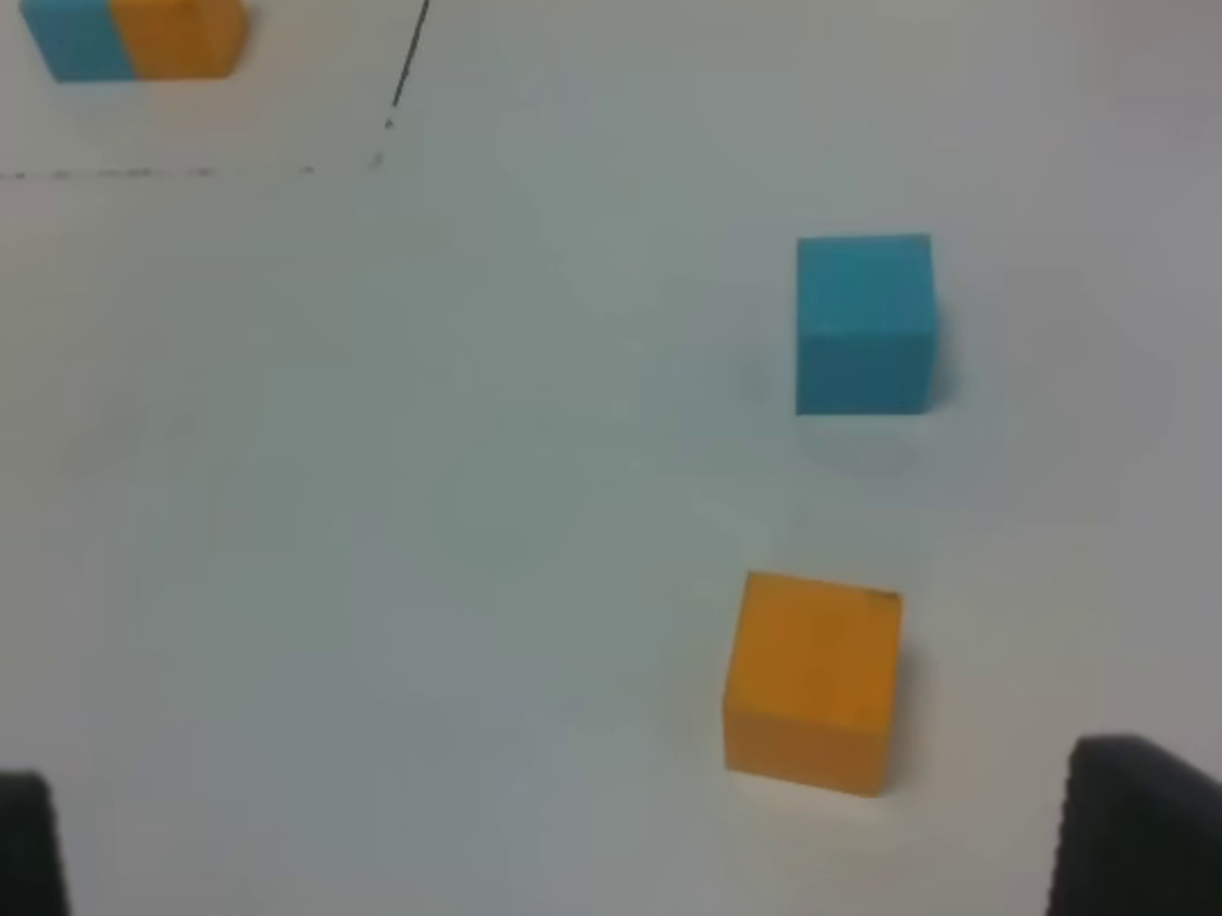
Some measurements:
For the orange cube, the width is 4.1 cm.
The distance from the camera to the orange cube is 34.5 cm.
